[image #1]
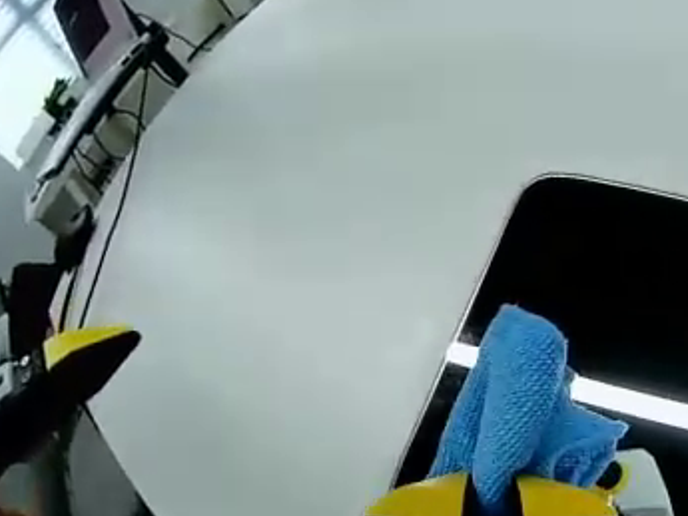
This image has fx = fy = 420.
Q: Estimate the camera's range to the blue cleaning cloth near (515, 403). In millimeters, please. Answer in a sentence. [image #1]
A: The camera's distance to the blue cleaning cloth near (515, 403) comes out to 97mm.
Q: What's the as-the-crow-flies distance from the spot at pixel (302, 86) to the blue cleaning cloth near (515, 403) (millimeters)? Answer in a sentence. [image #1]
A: From the spot at pixel (302, 86) to the blue cleaning cloth near (515, 403) it is 330mm.
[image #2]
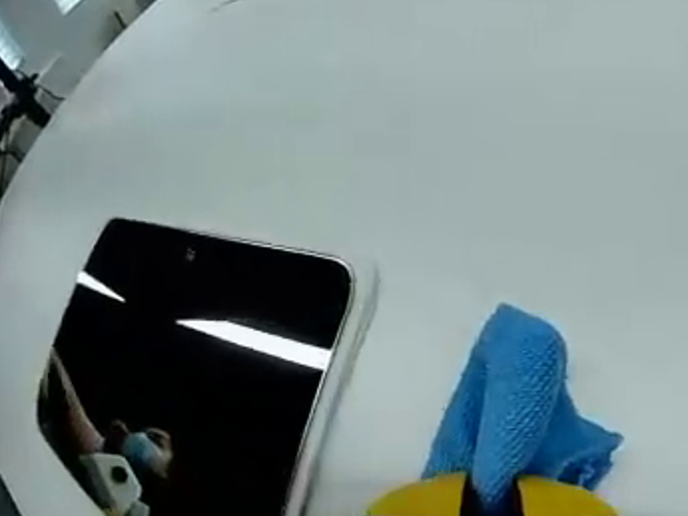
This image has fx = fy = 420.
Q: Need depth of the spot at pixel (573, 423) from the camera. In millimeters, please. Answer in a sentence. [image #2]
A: By my estimate, the spot at pixel (573, 423) is 97mm from the camera.
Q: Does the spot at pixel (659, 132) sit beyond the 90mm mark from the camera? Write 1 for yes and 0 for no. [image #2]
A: 1
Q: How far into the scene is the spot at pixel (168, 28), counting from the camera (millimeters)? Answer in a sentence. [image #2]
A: The camera sees the spot at pixel (168, 28) at a depth of 557mm.
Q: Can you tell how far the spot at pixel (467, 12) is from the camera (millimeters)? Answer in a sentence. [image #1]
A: The depth of the spot at pixel (467, 12) is 292mm.
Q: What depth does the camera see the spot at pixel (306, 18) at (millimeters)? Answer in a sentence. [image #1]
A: From the lens, the spot at pixel (306, 18) is about 482mm away.
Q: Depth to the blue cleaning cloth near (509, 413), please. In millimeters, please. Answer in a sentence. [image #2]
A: The blue cleaning cloth near (509, 413) has a depth from the camera of 97mm.
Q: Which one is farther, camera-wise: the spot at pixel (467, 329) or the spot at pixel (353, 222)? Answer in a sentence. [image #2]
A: As for the spot at pixel (467, 329) and the spot at pixel (353, 222), the farther away is the spot at pixel (353, 222).
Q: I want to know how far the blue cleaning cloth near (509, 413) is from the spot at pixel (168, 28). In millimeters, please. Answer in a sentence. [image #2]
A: The distance of the blue cleaning cloth near (509, 413) from the spot at pixel (168, 28) is about 698mm.
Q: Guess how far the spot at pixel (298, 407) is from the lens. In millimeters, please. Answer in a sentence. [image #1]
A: The depth of the spot at pixel (298, 407) is 184mm.
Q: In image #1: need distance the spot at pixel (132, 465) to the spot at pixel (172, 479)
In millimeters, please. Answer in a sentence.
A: The straight-line distance between the spot at pixel (132, 465) and the spot at pixel (172, 479) is 55mm.
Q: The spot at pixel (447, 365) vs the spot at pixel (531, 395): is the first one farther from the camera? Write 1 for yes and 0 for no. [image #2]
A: 1
